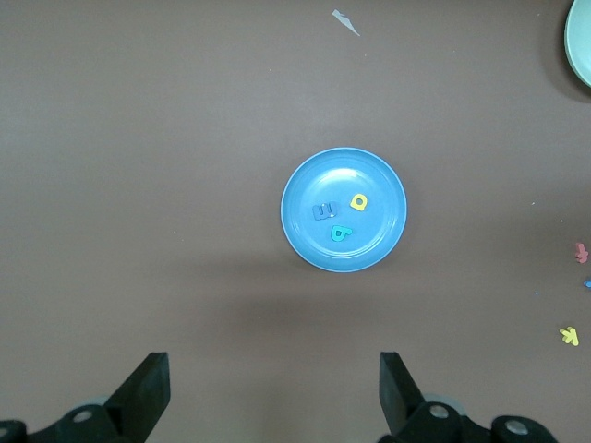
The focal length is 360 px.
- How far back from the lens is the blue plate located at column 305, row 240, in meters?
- 0.581 m
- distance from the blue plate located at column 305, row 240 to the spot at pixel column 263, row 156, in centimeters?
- 15.1 cm
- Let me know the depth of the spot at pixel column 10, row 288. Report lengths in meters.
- 0.609 m
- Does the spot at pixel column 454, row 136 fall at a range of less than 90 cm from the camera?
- Yes
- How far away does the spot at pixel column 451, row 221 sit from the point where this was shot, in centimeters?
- 58.8 cm
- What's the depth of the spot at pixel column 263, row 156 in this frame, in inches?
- 22.7 in
